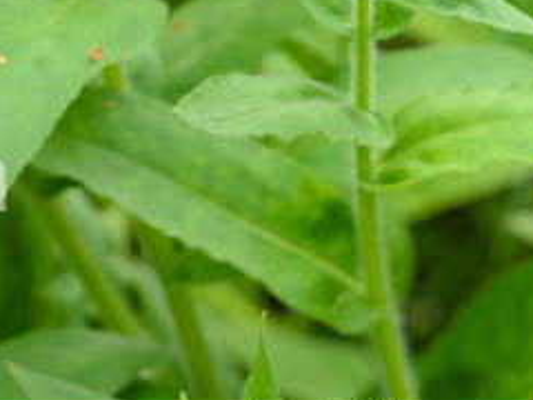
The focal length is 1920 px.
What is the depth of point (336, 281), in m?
0.483
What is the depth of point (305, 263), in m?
0.481
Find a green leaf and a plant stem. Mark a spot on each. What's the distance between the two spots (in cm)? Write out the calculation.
Green leaf: pixel (218, 201), depth ≈ 47.9 cm
Plant stem: pixel (367, 161), depth ≈ 46.8 cm
Difference across the image ≈ 3.9 cm
Depth difference = 47.9 - 46.8 = 1.1 cm
Total distance = sqrt(difference across the image^2 + depth difference^2) = sqrt(3.9^2 + 1.1^2) = 4.1 cm
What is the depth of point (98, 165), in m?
0.475
